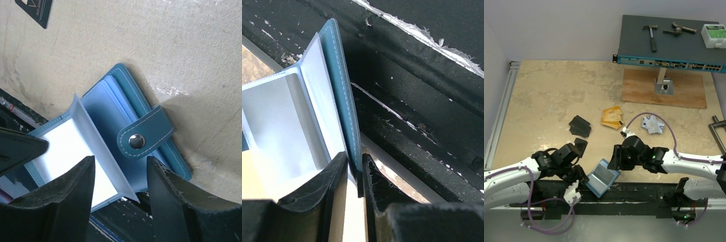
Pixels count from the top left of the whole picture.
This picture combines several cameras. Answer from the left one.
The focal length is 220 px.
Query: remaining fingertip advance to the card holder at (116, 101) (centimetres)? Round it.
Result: 5cm.
